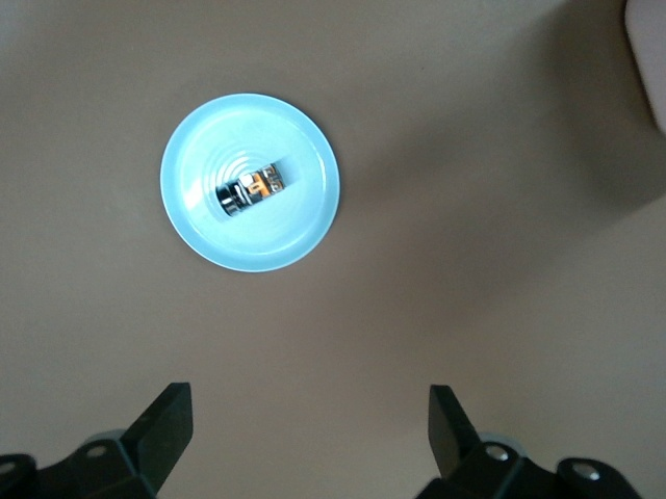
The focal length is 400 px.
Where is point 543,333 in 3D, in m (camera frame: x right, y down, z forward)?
(0.268, 0.103, 0.519)

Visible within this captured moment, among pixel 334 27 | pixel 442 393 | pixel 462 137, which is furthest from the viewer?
pixel 462 137

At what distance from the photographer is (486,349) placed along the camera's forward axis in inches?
20.36

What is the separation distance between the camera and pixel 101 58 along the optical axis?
15.58 inches

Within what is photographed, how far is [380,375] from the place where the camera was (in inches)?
20.17

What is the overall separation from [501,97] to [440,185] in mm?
114

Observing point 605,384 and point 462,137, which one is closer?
point 462,137

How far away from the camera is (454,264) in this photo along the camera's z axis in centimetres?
48.4

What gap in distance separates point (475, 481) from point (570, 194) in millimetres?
471

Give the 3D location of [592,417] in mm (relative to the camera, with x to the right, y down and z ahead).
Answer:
(360, 230, 561)

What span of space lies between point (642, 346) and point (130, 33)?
0.718 meters

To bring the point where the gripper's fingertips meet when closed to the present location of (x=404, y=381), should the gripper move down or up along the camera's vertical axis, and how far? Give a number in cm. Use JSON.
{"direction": "down", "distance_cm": 10.1}

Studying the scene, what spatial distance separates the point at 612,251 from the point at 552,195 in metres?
0.113

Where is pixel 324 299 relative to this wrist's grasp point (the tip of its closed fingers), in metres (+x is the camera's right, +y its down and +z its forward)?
(-0.004, -0.008, 0.316)

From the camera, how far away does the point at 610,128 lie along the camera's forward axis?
458 mm

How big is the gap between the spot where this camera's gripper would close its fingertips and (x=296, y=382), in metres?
0.356

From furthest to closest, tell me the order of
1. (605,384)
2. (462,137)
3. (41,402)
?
(605,384) → (41,402) → (462,137)

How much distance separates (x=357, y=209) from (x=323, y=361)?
193mm

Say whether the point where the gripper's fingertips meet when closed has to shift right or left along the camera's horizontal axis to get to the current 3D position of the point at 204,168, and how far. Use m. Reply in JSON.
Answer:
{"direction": "left", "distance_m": 0.129}

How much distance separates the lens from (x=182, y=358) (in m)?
0.483

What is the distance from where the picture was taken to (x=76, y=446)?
49.9 centimetres

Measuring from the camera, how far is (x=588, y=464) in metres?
0.096

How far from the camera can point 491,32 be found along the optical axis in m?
0.421

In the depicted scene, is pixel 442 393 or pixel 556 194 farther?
pixel 556 194

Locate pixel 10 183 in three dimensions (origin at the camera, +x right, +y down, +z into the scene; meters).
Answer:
(-0.339, -0.074, 0.417)

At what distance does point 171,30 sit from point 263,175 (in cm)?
16.8

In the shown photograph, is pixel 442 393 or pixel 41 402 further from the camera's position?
pixel 41 402
